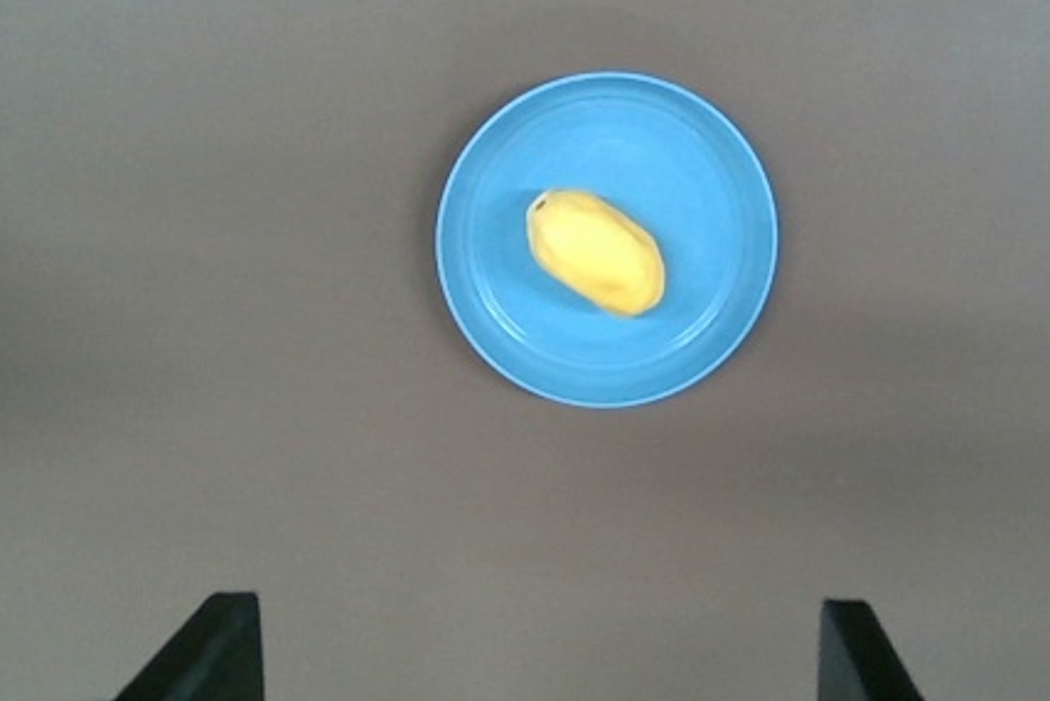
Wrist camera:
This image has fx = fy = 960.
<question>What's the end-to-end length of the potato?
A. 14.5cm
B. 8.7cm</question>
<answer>B. 8.7cm</answer>
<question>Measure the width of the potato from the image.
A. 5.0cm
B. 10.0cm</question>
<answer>A. 5.0cm</answer>
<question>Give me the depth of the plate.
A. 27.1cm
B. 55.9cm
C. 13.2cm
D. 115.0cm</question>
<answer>B. 55.9cm</answer>
